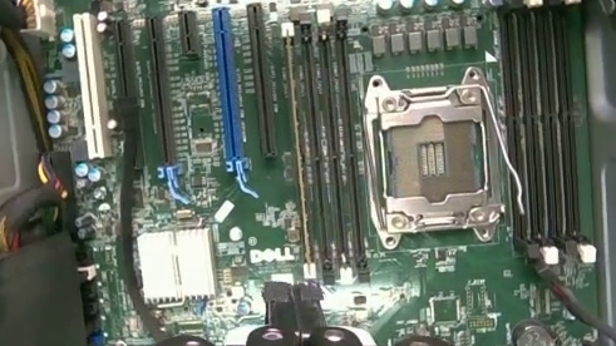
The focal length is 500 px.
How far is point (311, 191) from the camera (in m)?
0.298
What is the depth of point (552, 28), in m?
0.283
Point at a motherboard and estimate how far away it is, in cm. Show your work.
Pixel: (358, 83)
Endpoints: (71, 151), (585, 121)
Size in pixels = sqrt((585 - 71)^2 + (151 - 121)^2) = 515 px
True size ≈ 30.9 cm
Distance = focal length * true size / size in pixels = 500 * 30.9 / 515 = 30.0 cm
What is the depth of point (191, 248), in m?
0.298
